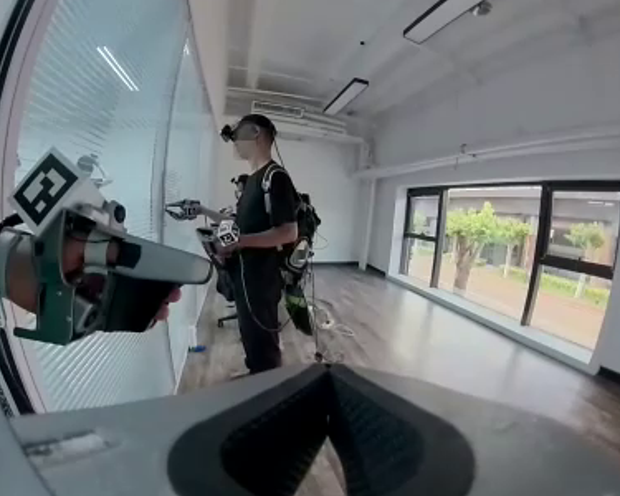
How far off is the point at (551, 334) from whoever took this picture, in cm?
about 185.2 cm
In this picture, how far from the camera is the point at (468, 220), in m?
about 3.033 m
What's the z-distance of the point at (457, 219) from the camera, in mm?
about 3224 mm
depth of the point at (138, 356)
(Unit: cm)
about 99.3 cm
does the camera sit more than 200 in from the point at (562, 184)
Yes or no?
no
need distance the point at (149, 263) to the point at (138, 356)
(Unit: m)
about 1.156 m
